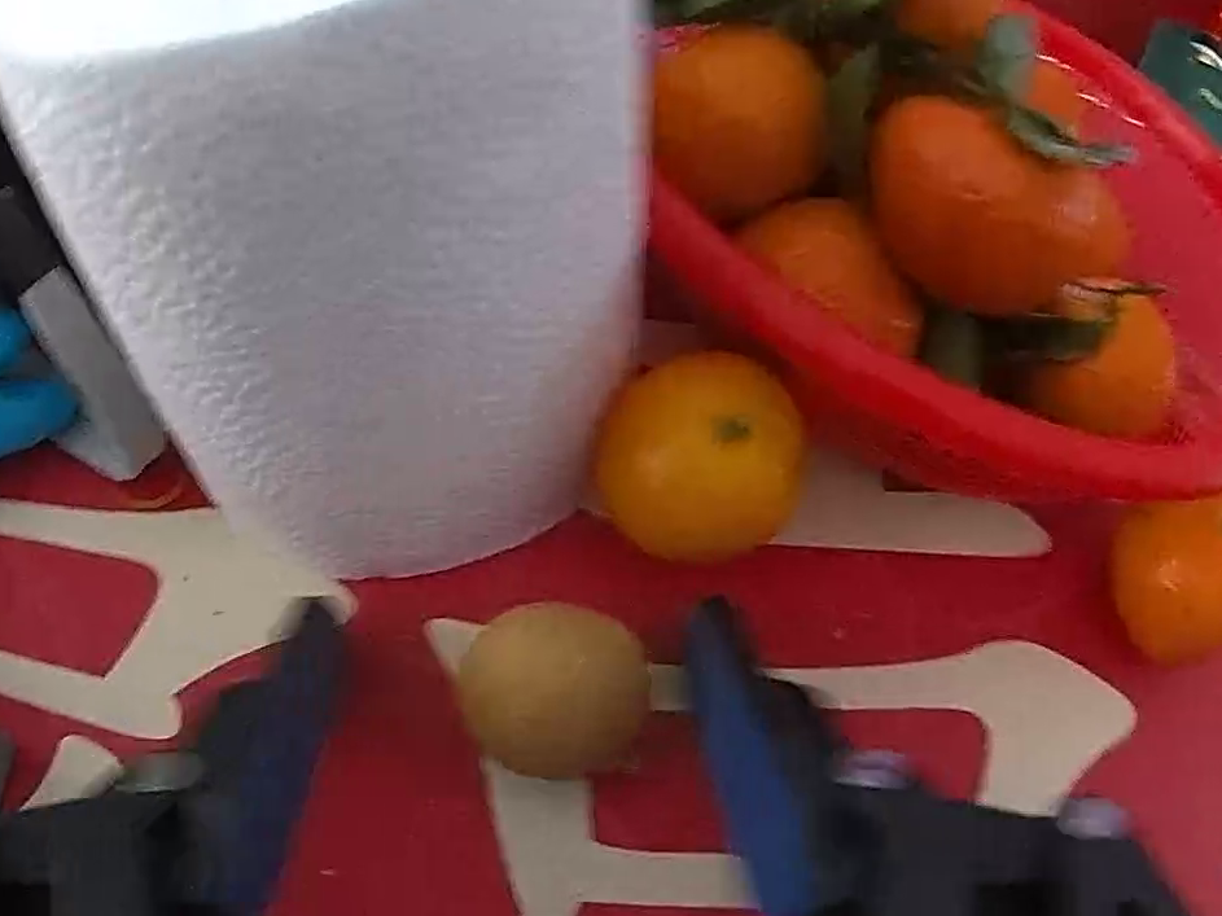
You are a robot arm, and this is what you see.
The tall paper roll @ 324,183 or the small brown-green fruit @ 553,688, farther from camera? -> small brown-green fruit
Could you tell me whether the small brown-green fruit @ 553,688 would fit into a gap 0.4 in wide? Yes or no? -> No.
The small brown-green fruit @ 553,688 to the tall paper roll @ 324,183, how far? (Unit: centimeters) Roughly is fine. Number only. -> 7
